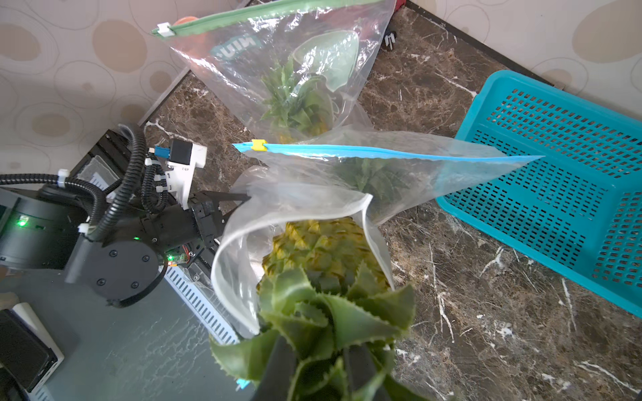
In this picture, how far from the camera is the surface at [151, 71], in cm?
Around 59.0 centimeters.

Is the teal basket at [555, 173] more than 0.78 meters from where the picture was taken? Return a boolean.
False

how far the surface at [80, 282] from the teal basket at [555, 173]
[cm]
Around 75.7 centimeters.

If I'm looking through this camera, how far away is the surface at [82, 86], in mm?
Around 500 millimeters.

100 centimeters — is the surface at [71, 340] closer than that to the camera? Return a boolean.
True

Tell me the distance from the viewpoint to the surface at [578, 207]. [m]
Around 0.438 meters.

